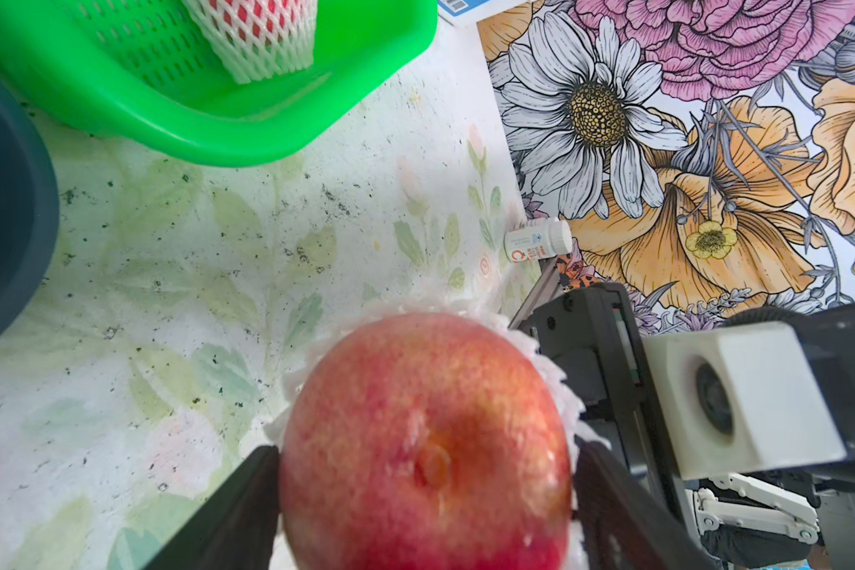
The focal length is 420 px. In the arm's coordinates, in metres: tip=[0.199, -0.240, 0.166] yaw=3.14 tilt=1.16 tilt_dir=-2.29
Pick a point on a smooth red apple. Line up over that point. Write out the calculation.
Smooth red apple: at (428, 474)
Where the gripper would land: (435, 469)
Offset right in the image ≈ -0.017 m
Offset up in the image ≈ 0.003 m
Image right, in the arm's axes = (cos(yaw), sin(yaw)) = (cos(3.14), sin(3.14)) = (-1.000, 0.002)
Image up, in the arm's axes = (-sin(yaw), cos(yaw)) = (-0.002, -1.000)
Move = offset right * image right + offset up * image up = -0.017 * (-1.000, 0.002) + 0.003 * (-0.002, -1.000) = (0.017, -0.003) m
Goal = tip + move = (0.199, -0.240) + (0.017, -0.003) = (0.216, -0.243) m
Distance to move = sqrt(0.017^2 + (-0.003)^2) = 0.017 m
Lined up before moving (within 0.02 m)? 0.017 < 0.02, so yes
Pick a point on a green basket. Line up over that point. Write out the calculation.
Green basket: at (137, 81)
Where the gripper would land: (435, 469)
Offset right in the image ≈ -0.049 m
Offset up in the image ≈ 0.095 m
Image right, in the arm's axes = (cos(yaw), sin(yaw)) = (cos(3.14), sin(3.14)) = (-1.000, 0.002)
Image up, in the arm's axes = (-sin(yaw), cos(yaw)) = (-0.002, -1.000)
Move = offset right * image right + offset up * image up = -0.049 * (-1.000, 0.002) + 0.095 * (-0.002, -1.000) = (0.049, -0.095) m
Goal = tip + move = (0.199, -0.240) + (0.049, -0.095) = (0.248, -0.335) m
Distance to move = sqrt(0.049^2 + (-0.095)^2) = 0.107 m
Lined up before moving (within 0.02 m)? 0.107 >= 0.02, so no
